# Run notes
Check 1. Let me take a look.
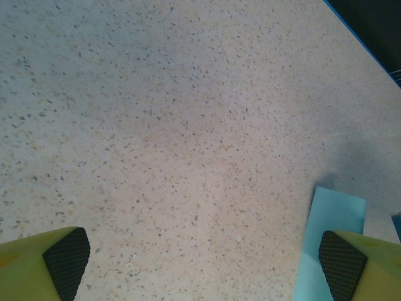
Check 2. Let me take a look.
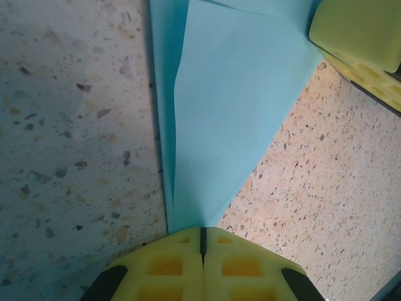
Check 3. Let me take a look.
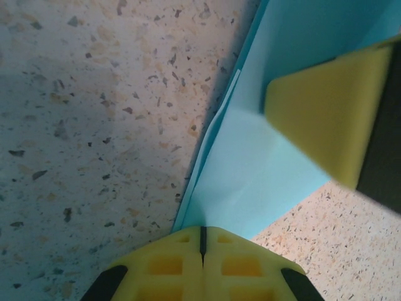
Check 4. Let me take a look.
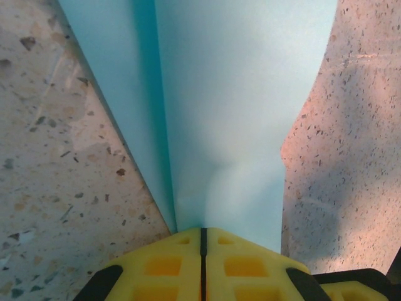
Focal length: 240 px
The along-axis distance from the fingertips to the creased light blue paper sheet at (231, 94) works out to two centimetres.
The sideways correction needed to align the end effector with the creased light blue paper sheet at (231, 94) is one centimetre to the right.
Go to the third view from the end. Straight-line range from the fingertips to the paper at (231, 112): five centimetres.
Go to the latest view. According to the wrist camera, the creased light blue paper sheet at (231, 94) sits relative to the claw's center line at five centimetres up.
